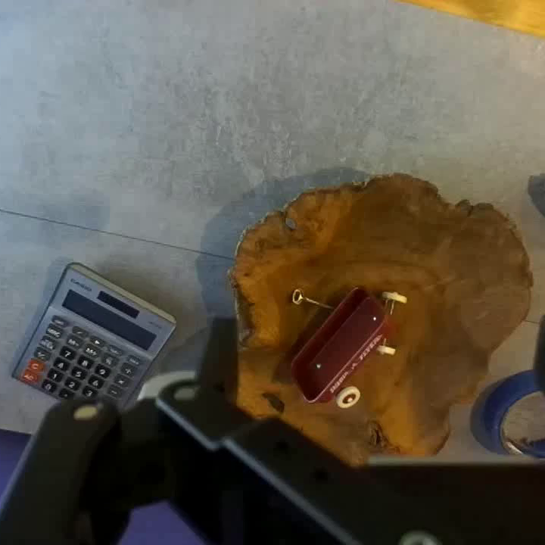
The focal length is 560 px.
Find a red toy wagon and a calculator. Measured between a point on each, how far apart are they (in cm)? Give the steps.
Red toy wagon: at (348, 337), depth: about 45.4 cm
Calculator: at (102, 331), depth: about 47.9 cm
Offset in the image plane: about 20.9 cm
Depth offset = 47.9 - 45.4 = 2.5 cm
Total distance = sqrt(offset in the image plane^2 + depth offset^2) = sqrt(20.9^2 + 2.5^2) = 21.0 cm
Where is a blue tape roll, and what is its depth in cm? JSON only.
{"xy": [516, 387], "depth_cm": 51.7}
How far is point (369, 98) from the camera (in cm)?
42.7
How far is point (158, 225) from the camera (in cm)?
46.3
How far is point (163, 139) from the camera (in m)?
0.437
